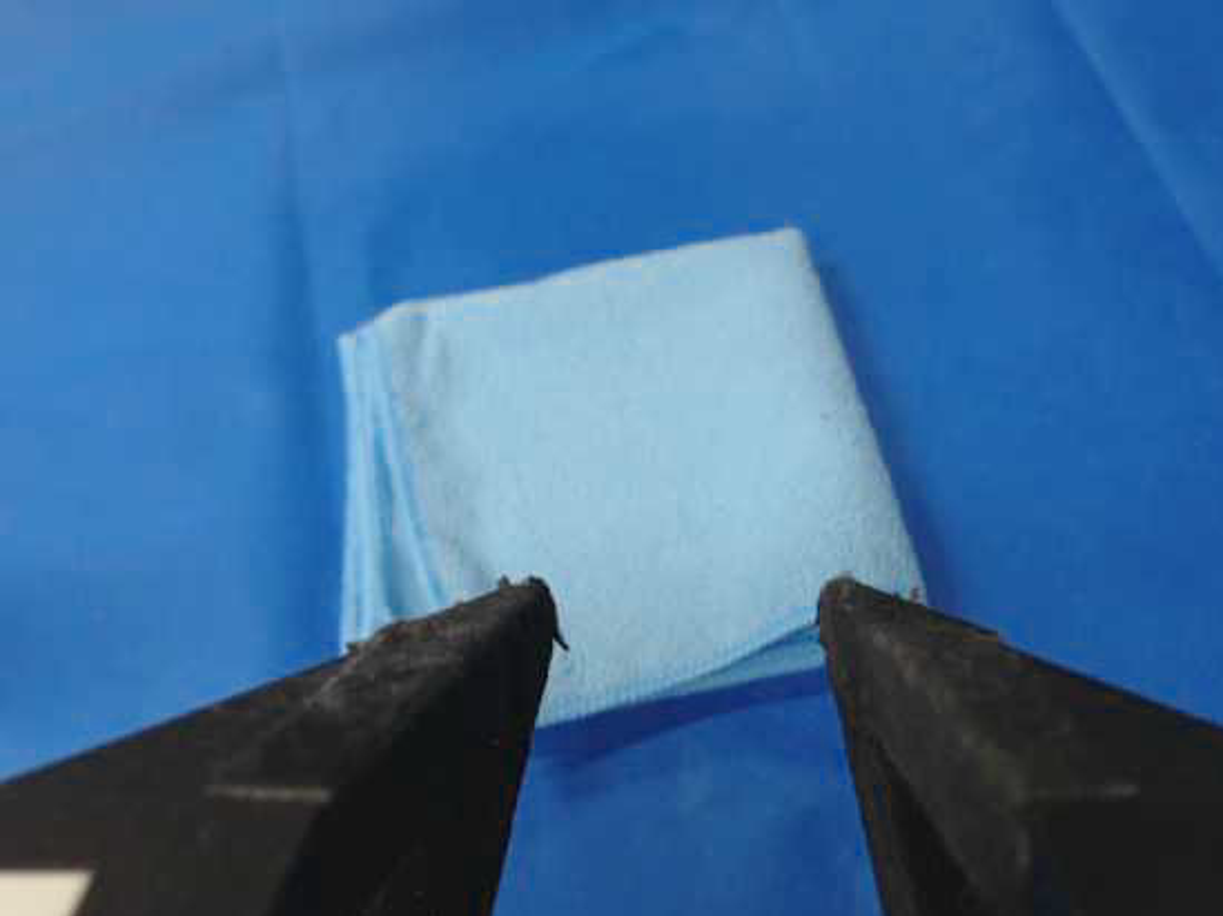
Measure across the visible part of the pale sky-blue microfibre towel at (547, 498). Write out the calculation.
True size: about 14.8 cm
Edges: (345, 540), (871, 432)
Size in the image = sqrt((871 - 345)^2 + (540 - 432)^2) = 537 px
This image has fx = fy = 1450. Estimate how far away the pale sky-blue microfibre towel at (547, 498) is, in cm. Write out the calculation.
Distance from the camera = focal length * true size / size in the image = 1450 * 14.8 / 537 = 40.0 cm
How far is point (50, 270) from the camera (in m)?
0.484
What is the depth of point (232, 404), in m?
0.438
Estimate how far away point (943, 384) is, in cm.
41.4
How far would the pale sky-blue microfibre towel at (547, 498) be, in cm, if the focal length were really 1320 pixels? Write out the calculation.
Distance from the camera = focal length * true size / size in the image = 1320 * 14.8 / 537 = 36.4 cm
